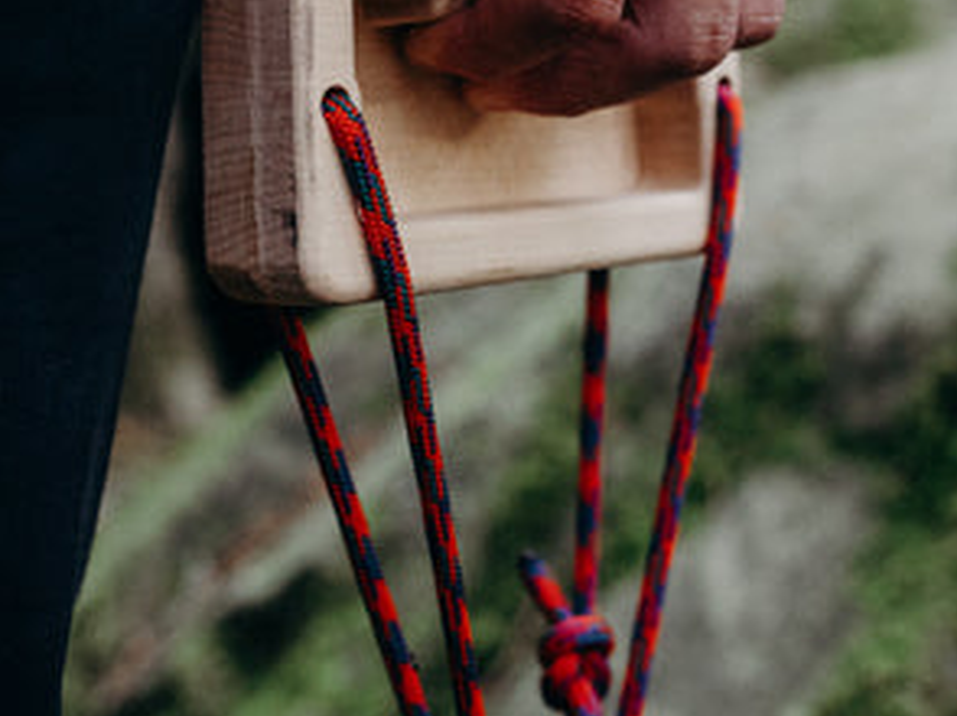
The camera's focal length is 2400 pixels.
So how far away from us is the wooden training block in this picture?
Approximately 42.6 cm
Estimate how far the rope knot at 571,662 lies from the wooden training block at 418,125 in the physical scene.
Approximately 10.5 cm
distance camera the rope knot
Approximately 44.4 cm
